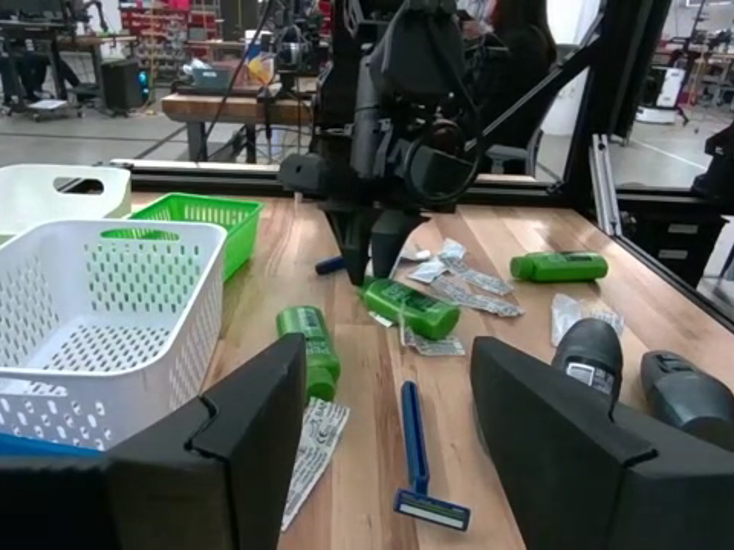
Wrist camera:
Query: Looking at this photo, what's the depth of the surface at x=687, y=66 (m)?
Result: roughly 3.679 meters
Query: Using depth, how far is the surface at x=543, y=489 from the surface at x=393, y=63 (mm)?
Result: roughly 335 millimeters
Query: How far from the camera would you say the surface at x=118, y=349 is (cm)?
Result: roughly 37.0 centimeters
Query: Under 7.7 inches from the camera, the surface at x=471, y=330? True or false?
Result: false
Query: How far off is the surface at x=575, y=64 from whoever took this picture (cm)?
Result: roughly 66.5 centimeters
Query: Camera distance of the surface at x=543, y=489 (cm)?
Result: roughly 7.7 centimeters
